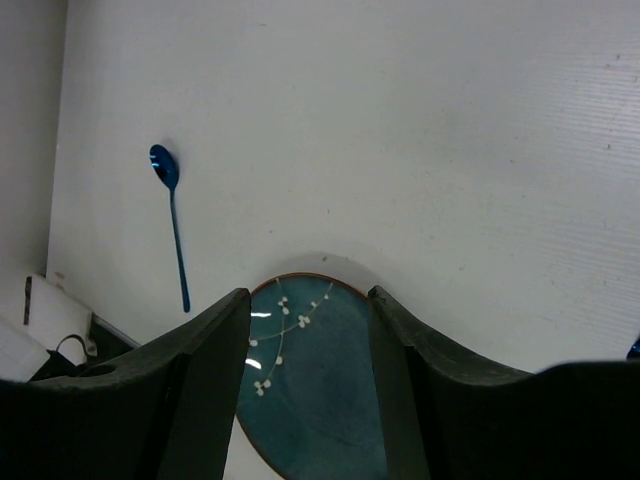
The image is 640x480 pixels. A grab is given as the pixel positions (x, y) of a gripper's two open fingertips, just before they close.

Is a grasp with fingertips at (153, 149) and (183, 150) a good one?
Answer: Yes

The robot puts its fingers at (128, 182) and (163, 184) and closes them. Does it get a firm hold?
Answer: No

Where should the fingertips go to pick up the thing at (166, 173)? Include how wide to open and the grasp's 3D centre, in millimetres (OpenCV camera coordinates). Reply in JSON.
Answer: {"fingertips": [[150, 166], [188, 166]], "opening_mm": 74, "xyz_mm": [-190, -95, 489]}

